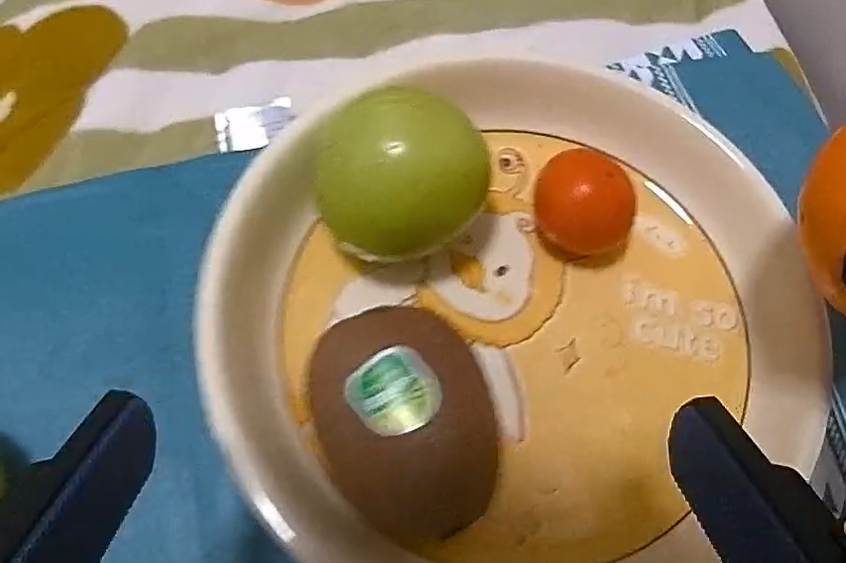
If the items were listed from top to bottom as they appear in the image, would the kiwi come before the green apple?
A: yes
B: no
B
Turning the image 90 degrees counterclockwise, in which half would the plate located at (x=242, y=210) land, bottom or top?
A: top
B: bottom
B
